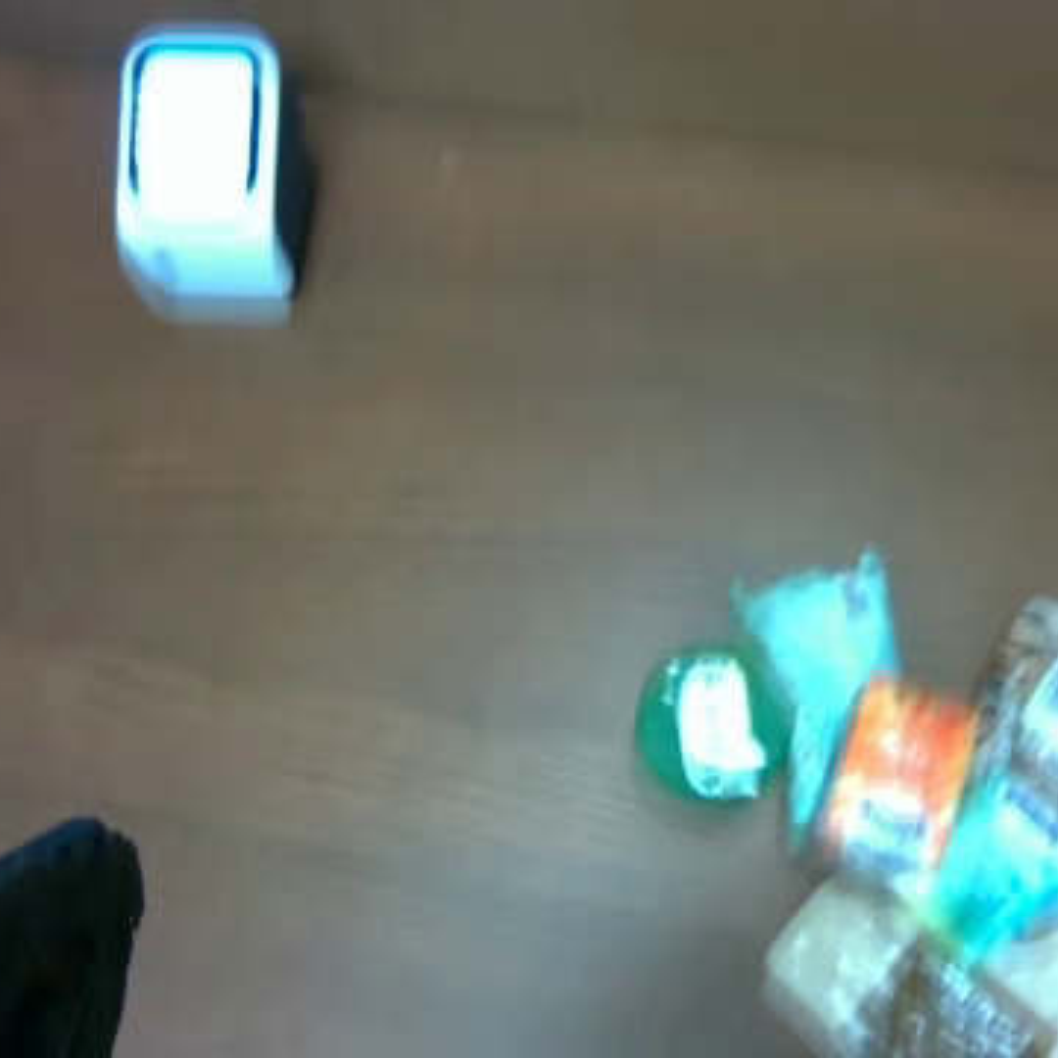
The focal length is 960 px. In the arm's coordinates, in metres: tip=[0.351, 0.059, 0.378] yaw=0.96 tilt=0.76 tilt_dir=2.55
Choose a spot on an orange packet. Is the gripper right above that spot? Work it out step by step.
Orange packet: at (906, 753)
Going straight down, the gripper lands at: (648, 854)
Offset right in the image ≈ 0.110 m
Offset up in the image ≈ 0.042 m
Image right, in the arm's axes = (cos(yaw), sin(yaw)) = (cos(0.96), sin(0.96)) = (0.574, 0.819)
Image up, in the arm's axes = (-sin(yaw), cos(yaw)) = (-0.819, 0.574)
Move = offset right × image right + offset up × image up = 0.110 × (0.574, 0.819) + 0.042 × (-0.819, 0.574) = (0.029, 0.114) m
New position = tip + move = (0.351, 0.059) + (0.029, 0.114) = (0.380, 0.173) m
Distance to move = √(0.029² + 0.114²) = 0.118 m
Lined up (within 0.02 m)? 0.118 ≥ 0.02, so no
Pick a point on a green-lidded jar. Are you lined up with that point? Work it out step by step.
Green-lidded jar: at (709, 718)
Going straight down, the gripper lands at: (648, 854)
Offset right in the image ≈ 0.026 m
Offset up in the image ≈ 0.056 m
Image right, in the arm's axes = (cos(yaw), sin(yaw)) = (cos(0.96), sin(0.96)) = (0.574, 0.819)
Image up, in the arm's axes = (-sin(yaw), cos(yaw)) = (-0.819, 0.574)
Move = offset right × image right + offset up × image up = 0.026 × (0.574, 0.819) + 0.056 × (-0.819, 0.574) = (-0.031, 0.053) m
New position = tip + move = (0.351, 0.059) + (-0.031, 0.053) = (0.320, 0.112) m
Distance to move = √((-0.031)² + 0.053²) = 0.061 m
Lined up (within 0.02 m)? 0.061 ≥ 0.02, so no
